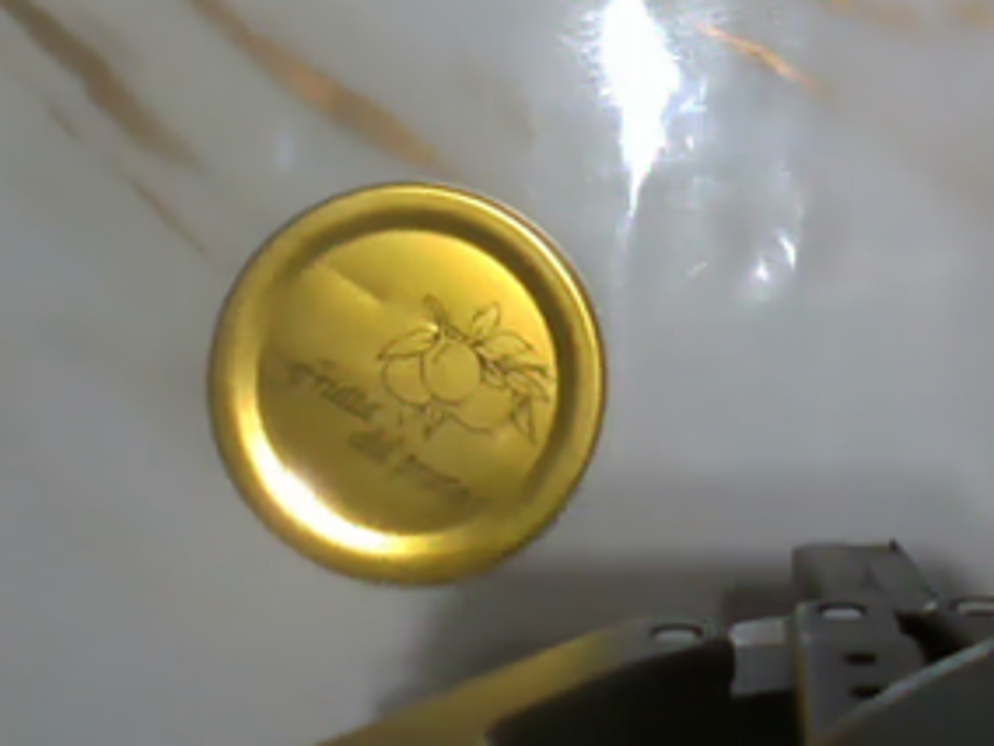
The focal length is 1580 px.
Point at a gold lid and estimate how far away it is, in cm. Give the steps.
Pixel: (407, 358)
Endpoints: (211, 383), (603, 383)
Size in pixels = 603 − 211 = 392 px
Actual size ≈ 7.0 cm
Distance from the camera = focal length × actual size ÷ size in pixels = 1580 × 7.0 ÷ 392 = 28.2 cm
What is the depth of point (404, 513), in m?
0.282
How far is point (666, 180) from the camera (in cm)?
29.5
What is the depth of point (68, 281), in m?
0.295
